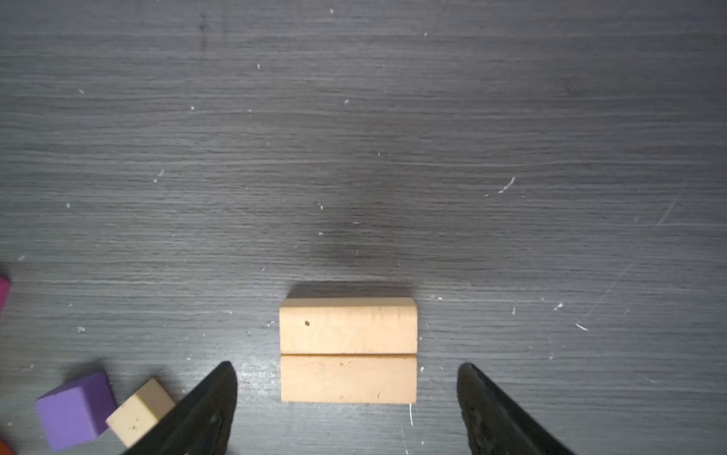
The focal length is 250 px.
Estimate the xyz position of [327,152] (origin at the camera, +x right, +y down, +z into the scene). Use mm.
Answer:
(-13, -40, 145)

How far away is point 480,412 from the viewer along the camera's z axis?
75mm

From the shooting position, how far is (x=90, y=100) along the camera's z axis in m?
0.147

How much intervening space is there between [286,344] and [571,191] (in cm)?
17.8

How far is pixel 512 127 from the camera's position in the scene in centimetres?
14.2

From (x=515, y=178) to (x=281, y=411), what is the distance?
0.188 m

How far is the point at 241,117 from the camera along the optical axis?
14.6cm

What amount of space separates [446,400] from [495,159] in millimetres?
135

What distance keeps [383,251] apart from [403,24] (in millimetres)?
119

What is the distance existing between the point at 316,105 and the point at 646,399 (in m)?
0.249

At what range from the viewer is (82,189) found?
0.493 ft

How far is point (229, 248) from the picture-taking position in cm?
15.0

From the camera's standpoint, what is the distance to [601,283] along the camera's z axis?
0.477ft

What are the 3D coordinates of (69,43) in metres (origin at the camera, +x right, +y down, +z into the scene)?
(-0.161, -0.100, 0.146)

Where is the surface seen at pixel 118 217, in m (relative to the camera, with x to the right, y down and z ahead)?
(-0.137, -0.007, 0.151)

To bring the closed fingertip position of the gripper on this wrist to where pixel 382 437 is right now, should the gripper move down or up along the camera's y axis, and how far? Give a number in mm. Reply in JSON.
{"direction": "down", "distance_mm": 68}

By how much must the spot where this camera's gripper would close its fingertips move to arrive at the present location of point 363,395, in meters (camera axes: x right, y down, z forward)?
(0.009, 0.035, 0.044)

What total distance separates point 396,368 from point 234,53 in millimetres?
187

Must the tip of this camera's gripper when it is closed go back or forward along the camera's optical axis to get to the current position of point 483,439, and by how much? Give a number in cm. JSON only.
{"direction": "back", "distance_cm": 1.8}

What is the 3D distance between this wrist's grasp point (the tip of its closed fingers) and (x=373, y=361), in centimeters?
4.8

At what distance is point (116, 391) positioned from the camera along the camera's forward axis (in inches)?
6.21

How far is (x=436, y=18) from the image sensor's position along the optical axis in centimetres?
14.0
